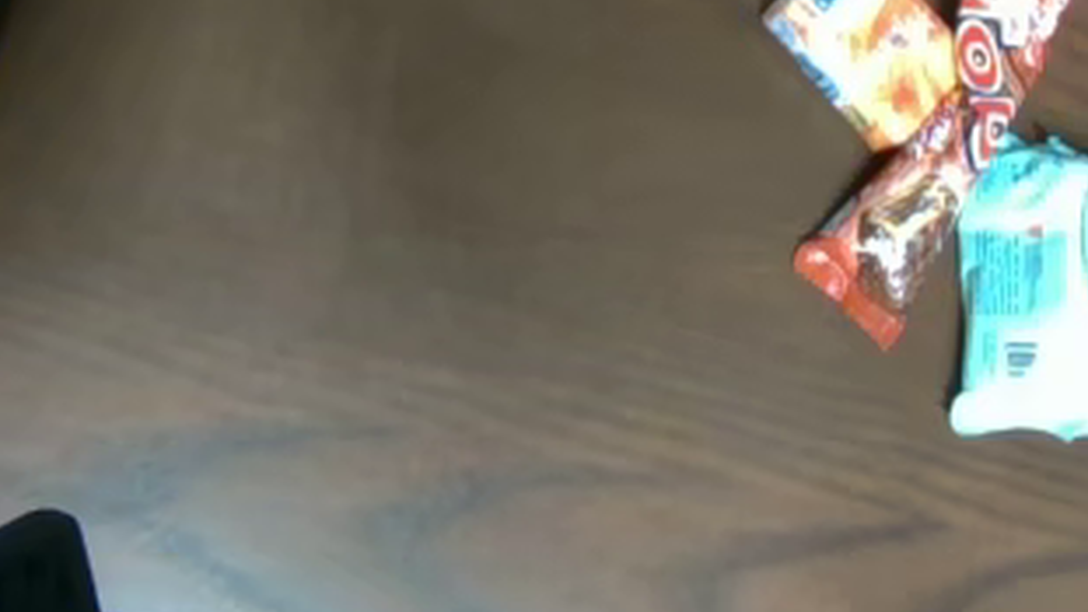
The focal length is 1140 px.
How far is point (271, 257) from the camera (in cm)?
40.3
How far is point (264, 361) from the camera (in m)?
0.396
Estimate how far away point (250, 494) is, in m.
0.387
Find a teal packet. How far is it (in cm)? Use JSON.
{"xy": [1058, 379], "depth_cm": 43.1}
